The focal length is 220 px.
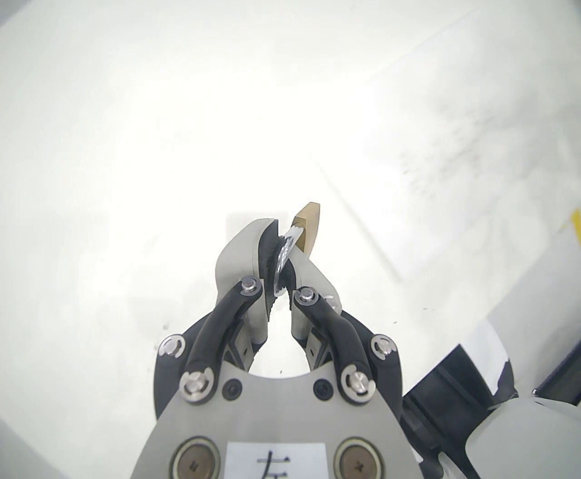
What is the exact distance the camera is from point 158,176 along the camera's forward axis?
0.198 m

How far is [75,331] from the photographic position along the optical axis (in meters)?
0.200

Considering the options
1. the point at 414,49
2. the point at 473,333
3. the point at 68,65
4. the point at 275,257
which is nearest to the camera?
the point at 275,257

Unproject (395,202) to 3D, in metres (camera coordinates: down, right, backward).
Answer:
(-0.040, 0.121, -0.230)

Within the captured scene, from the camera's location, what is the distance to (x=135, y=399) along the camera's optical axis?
21.5cm

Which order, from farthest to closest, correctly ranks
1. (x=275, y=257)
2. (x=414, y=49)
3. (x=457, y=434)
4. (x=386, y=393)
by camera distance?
(x=457, y=434) > (x=414, y=49) > (x=275, y=257) > (x=386, y=393)

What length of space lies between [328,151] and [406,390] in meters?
0.303

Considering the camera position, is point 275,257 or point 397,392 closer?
point 397,392

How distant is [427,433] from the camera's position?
2.034 feet

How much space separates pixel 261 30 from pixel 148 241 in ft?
0.752

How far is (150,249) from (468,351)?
2.893 ft

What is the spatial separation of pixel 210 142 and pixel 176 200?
63 millimetres

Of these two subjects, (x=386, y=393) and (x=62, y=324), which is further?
(x=62, y=324)

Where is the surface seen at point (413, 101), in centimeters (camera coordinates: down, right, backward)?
(-14.8, 14.0, -22.3)

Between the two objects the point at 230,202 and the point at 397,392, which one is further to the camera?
the point at 230,202

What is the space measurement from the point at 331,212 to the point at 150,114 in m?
0.195

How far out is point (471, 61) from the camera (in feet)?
0.754

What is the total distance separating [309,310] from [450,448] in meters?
0.855

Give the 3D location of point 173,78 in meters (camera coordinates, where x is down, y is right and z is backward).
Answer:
(-0.148, -0.101, -0.191)

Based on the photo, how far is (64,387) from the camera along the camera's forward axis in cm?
20.3

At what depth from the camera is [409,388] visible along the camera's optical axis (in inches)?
10.34

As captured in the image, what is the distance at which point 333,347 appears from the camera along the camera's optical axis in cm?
7.1

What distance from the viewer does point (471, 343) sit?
635mm
